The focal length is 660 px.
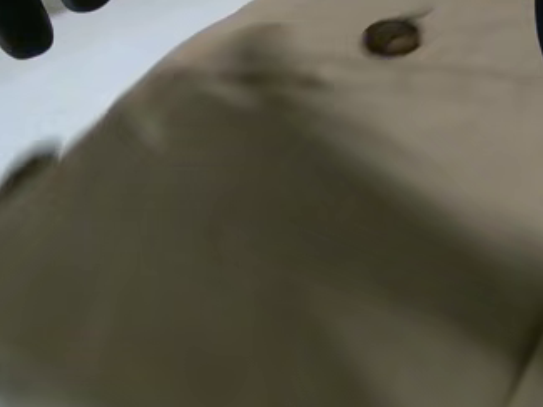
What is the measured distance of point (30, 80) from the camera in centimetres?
45.0

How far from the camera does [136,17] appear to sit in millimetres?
547

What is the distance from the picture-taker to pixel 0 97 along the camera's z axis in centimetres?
43.0

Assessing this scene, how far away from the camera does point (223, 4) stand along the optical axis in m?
0.520

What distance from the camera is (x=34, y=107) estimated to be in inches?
15.69

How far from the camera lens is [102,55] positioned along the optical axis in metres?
0.465

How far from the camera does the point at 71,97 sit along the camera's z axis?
1.308ft

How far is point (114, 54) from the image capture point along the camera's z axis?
0.463m

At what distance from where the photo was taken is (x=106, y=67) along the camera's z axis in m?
0.438
